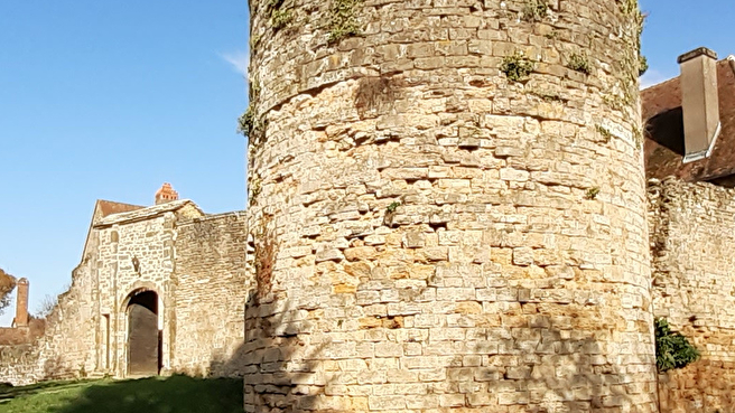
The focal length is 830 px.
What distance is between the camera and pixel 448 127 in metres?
9.88

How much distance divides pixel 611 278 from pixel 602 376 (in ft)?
4.05

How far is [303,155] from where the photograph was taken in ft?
34.2

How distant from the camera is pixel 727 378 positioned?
49.1 feet

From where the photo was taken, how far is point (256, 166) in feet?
37.1

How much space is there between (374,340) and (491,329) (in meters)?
1.34

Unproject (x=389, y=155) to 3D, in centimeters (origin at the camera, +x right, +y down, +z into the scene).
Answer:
(27, -59, 989)

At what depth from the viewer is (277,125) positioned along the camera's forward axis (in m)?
10.9

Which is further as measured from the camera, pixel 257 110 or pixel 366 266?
pixel 257 110

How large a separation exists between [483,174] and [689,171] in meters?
10.6

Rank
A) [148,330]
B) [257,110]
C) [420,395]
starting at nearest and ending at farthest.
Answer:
[420,395] → [257,110] → [148,330]

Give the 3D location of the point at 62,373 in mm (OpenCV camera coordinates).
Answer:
(-9002, 4973, 24393)

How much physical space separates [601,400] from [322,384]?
130 inches

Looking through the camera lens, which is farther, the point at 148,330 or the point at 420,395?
the point at 148,330

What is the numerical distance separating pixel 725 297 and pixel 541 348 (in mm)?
7509

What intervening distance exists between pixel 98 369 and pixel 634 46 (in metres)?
17.8

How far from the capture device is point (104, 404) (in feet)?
43.2

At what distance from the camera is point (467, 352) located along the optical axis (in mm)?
9294

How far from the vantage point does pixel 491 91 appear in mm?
10018

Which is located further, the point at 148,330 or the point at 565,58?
the point at 148,330

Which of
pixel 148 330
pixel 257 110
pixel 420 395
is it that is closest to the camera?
pixel 420 395

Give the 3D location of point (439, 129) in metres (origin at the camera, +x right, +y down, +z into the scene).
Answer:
(0.87, -0.89, 9.87)

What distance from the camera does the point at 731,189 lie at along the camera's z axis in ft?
54.0
